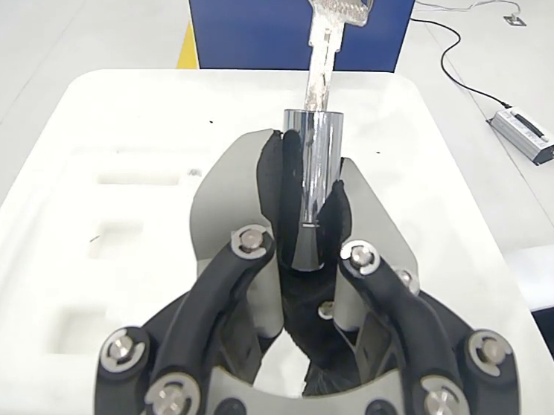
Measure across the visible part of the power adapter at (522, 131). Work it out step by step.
Real span: about 29.1 cm
Edge pixels: (497, 111), (553, 157)
Apparent span = sqrt((553 - 497)^2 + (157 - 111)^2) = 72 px
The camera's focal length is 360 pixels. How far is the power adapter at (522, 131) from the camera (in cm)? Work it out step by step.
Depth = focal length * real span / apparent span = 360 * 29.1 / 72 = 145.5 cm
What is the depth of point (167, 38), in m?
1.803
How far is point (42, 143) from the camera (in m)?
0.483
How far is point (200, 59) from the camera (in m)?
0.705
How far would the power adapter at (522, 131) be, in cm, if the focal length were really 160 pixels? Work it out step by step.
Depth = focal length * real span / apparent span = 160 * 29.1 / 72 = 64.7 cm
